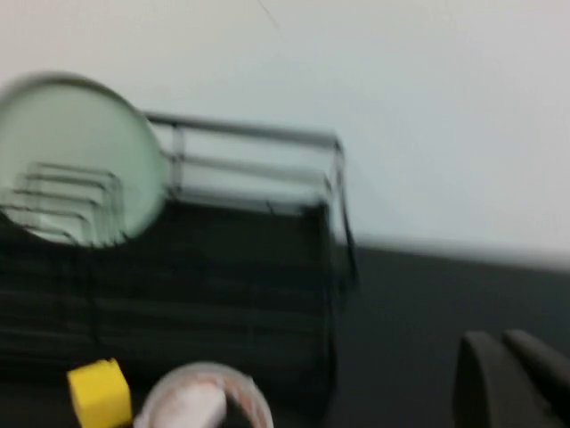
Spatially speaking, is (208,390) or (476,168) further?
(476,168)

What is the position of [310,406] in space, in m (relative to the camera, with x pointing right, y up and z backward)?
(0.023, -0.153, -0.461)

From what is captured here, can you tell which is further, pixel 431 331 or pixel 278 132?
pixel 278 132

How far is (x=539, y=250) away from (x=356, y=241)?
270 millimetres

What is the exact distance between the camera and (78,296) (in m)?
0.53

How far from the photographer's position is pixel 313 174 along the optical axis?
74.0 cm

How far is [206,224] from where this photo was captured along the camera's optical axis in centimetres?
66.7

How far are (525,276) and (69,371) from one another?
534 mm

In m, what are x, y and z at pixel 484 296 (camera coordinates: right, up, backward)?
(0.236, -0.083, -0.634)

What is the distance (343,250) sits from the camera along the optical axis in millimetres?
653

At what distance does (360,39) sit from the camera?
2.120 feet

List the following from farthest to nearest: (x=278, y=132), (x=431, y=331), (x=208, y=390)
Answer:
(x=278, y=132) > (x=431, y=331) > (x=208, y=390)

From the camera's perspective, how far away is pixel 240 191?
74.7 centimetres

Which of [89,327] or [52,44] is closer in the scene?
[89,327]

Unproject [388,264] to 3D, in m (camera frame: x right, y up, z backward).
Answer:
(0.130, -0.048, -0.665)

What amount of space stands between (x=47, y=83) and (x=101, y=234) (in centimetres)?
16.6

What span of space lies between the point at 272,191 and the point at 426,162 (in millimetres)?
212

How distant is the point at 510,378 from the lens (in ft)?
0.31

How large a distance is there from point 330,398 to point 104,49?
47.6 cm

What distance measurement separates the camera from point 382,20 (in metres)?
0.63

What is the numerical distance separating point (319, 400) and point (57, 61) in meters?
0.50

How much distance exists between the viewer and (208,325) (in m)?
0.52

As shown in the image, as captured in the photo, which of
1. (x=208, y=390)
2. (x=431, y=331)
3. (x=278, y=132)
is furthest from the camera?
(x=278, y=132)
